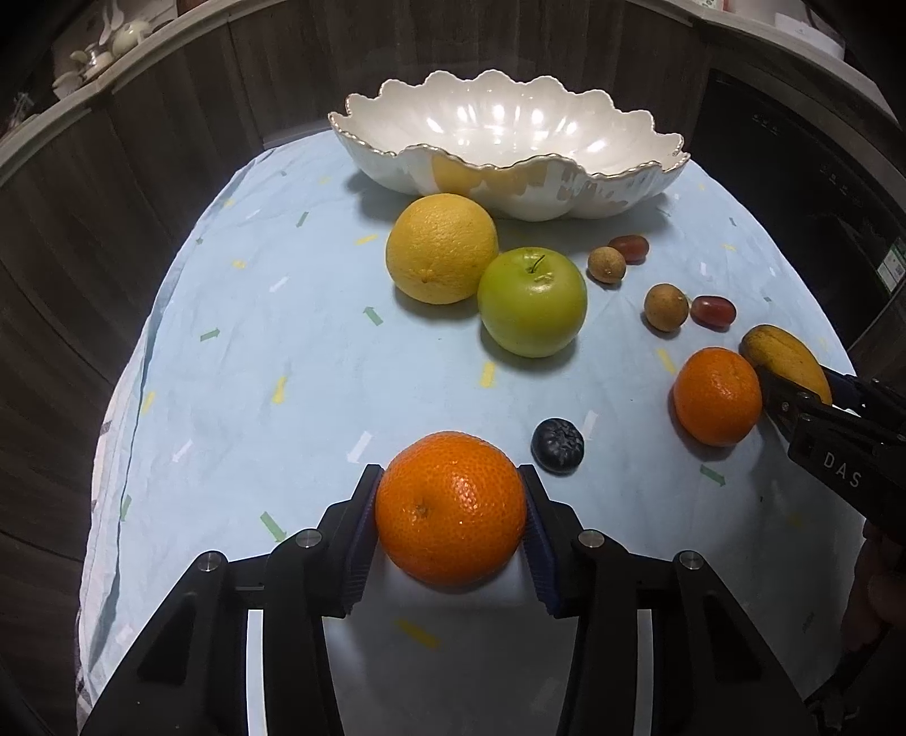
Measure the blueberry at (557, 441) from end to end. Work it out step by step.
Physical size: about 2.1 cm
Edge pixels: (557, 418), (557, 474)
Size in pixels = 474 - 418 = 56 px
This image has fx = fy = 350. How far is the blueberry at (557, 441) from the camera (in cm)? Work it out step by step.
Depth = focal length * physical size / size in pixels = 350 * 2.1 / 56 = 13.1 cm
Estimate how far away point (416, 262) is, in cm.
14.3
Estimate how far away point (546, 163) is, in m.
0.135
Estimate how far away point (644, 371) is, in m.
0.152
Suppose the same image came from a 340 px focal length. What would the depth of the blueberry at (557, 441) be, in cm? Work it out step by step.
Depth = focal length * physical size / size in pixels = 340 * 2.1 / 56 = 12.8 cm
